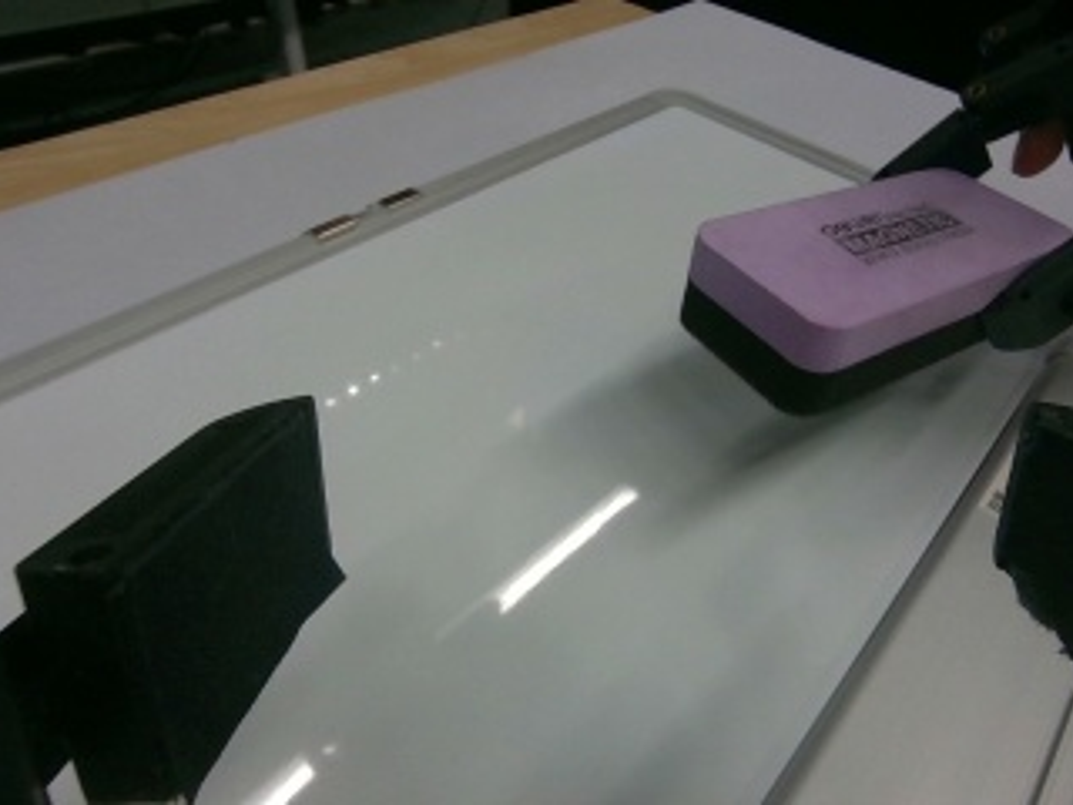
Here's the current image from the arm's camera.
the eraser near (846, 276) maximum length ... 10.2cm
